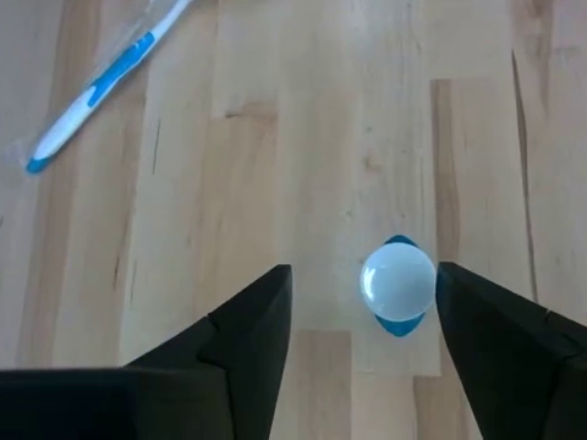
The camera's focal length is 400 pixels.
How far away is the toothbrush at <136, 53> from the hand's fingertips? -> 23.1 cm from the fingertips.
